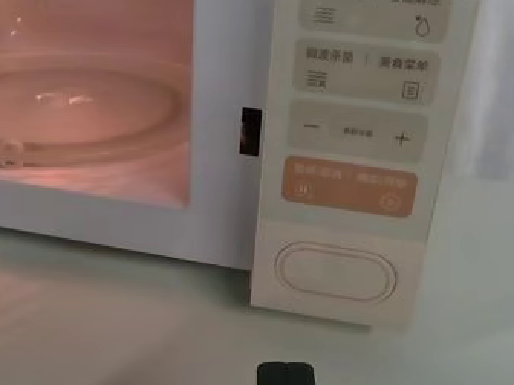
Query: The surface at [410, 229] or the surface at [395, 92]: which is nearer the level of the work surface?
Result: the surface at [410, 229]
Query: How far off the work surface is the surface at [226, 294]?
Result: roughly 0.0 cm
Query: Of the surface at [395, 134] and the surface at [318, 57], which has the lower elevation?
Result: the surface at [395, 134]
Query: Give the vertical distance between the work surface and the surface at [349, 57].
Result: roughly 14.8 cm
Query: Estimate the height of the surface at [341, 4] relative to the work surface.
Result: roughly 16.9 cm
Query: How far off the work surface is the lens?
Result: roughly 20.9 cm
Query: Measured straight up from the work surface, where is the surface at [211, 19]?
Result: roughly 15.6 cm
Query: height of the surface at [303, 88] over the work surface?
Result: roughly 13.3 cm
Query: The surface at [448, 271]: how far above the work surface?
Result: roughly 0.0 cm
